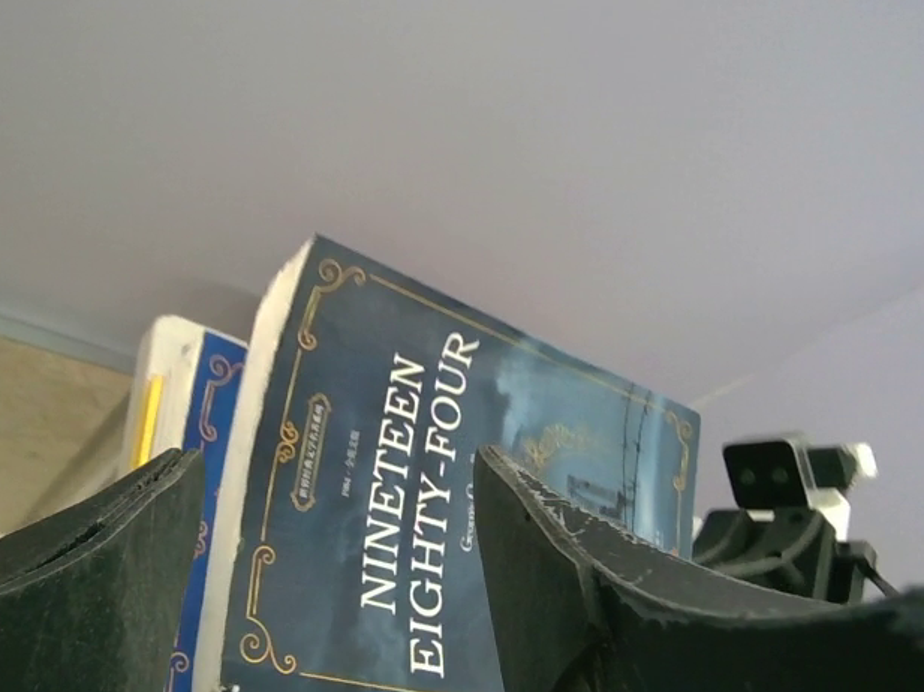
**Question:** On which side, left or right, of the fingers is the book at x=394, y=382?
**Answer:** right

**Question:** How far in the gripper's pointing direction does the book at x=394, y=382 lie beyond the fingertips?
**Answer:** 6.5 cm

